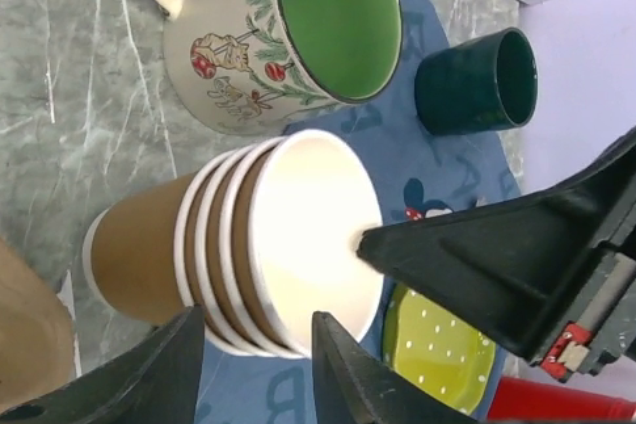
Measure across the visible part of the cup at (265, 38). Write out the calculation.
Physical size ≈ 14.4 cm
Edges: (164, 38), (401, 38)
Size in the image = 401 - 164 = 237 px
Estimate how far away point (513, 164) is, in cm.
65.7
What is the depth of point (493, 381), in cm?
60.5
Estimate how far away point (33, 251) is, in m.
0.27
